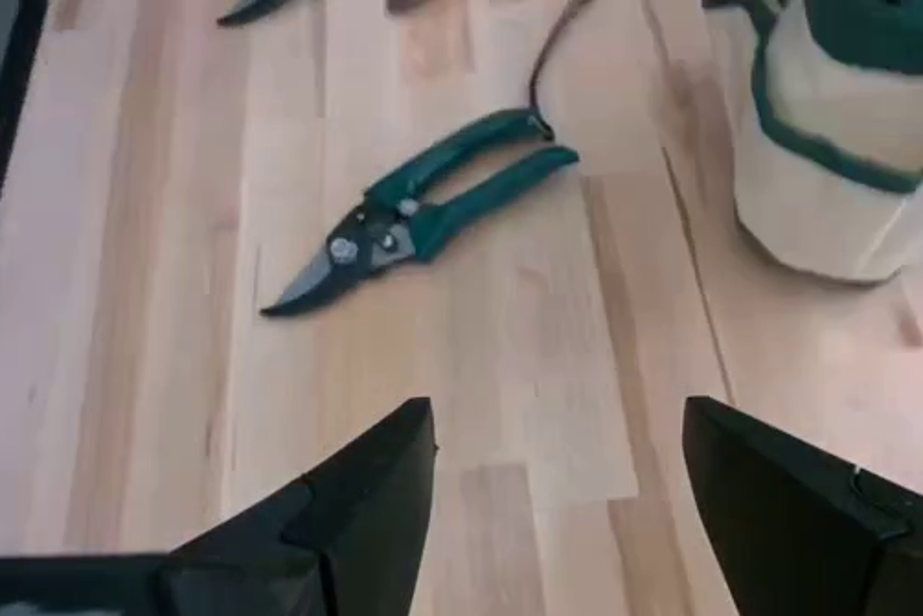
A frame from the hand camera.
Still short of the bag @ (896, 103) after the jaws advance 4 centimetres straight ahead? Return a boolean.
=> True
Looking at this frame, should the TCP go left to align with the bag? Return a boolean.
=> False
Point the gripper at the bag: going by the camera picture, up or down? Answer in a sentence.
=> Go up to aim at the bag.
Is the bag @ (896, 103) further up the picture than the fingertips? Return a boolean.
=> True.
